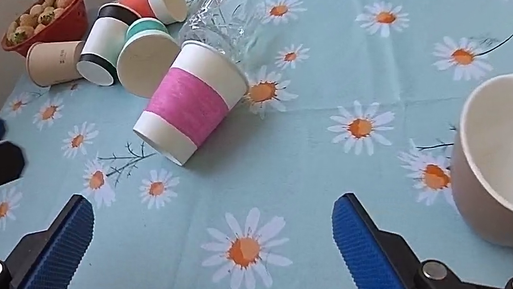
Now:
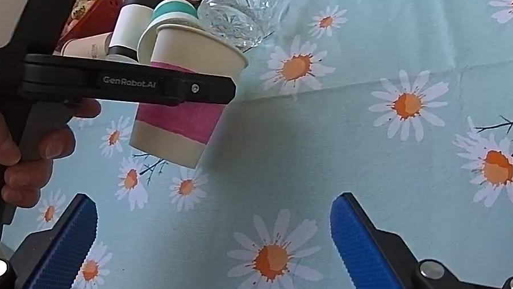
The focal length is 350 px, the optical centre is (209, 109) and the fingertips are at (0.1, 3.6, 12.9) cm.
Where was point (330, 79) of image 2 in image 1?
[293, 104]
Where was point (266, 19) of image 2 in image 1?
[238, 47]
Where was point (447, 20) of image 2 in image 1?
[396, 64]
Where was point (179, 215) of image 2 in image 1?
[149, 213]
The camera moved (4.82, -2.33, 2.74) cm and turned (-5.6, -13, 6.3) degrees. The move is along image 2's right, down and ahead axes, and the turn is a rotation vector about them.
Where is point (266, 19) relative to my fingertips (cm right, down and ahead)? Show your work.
Match in image 1: (238, 47)
Lens distortion: small
With the camera's turn undone = (238, 47) rotated by (5.6, 13, -6.3) degrees = (313, 0)
Shift in x = 313 - 266 = 47 px
Pixels from centre = 313 - 209 = 104 px
Depth = (focal length * move right - pixels from centre * move ahead) / shift = (350 * 4.82 - 104 * 2.74) / 47 = (1687 - 284.96) / 47 = 1402.04 / 47 = 29.8 cm
Right of the camera: about 4.9 cm
Down from the camera: about -7.9 cm
From the fingertips = (right, down, depth) - fingertips = (4.9, -7.9, 29.8) - (0.1, 3.6, 12.9) = (4.8, -11.5, 16.9) cm
Between the fingers? no
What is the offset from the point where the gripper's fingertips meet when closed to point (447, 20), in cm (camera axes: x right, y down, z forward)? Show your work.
Match in image 1: (396, 64)
Lens distortion: too large to triangulate
Depth: about 21.1 cm
Right of the camera: about 17.8 cm
Down from the camera: about -6.7 cm
From the fingertips = (right, down, depth) - fingertips = (17.8, -6.7, 21.1) - (0.1, 3.6, 12.9) = (17.7, -10.3, 8.2) cm
Between the fingers? no
